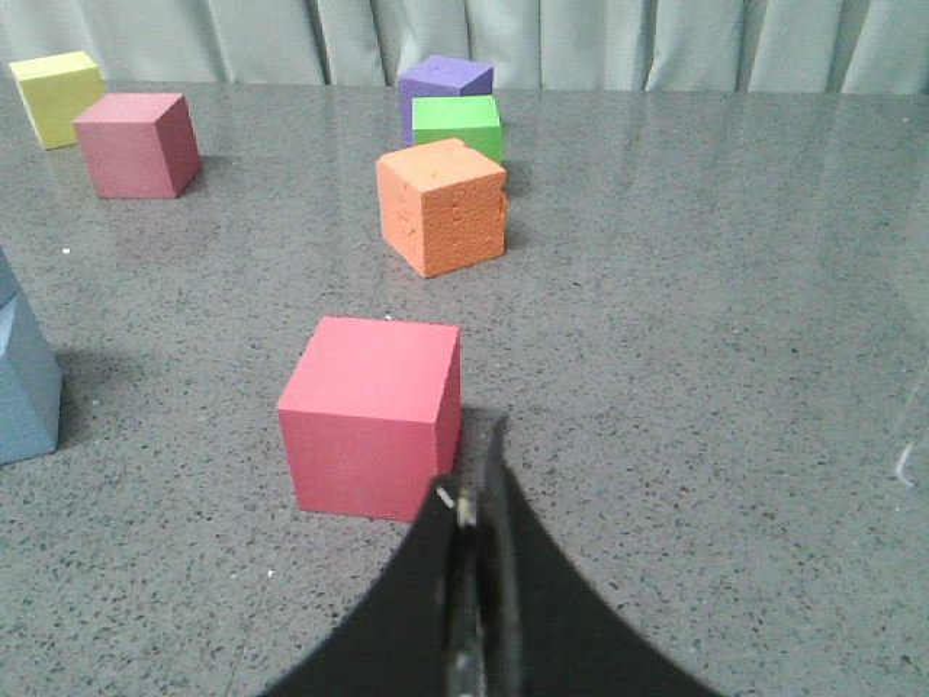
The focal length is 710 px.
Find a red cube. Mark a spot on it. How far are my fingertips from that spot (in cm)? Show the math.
Where the fingertips would meet: pixel (478, 528), depth ≈ 11.7 cm
Red cube: pixel (369, 407), depth ≈ 27.0 cm
Ahead = object depth - fingertip depth = 27.0 - 11.7 = 15.3 cm
Right of the fingertips ≈ -3.7 cm
Down from the fingertips ≈ -0.3 cm
Total distance = √(ahead² + right² + down²) = √(15.3² + (-3.7)² + (-0.3)²) = 15.7 cm
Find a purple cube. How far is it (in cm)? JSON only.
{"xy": [440, 76], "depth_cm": 58.0}
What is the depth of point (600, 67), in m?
0.714
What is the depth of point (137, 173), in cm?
53.0
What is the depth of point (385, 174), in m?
0.450
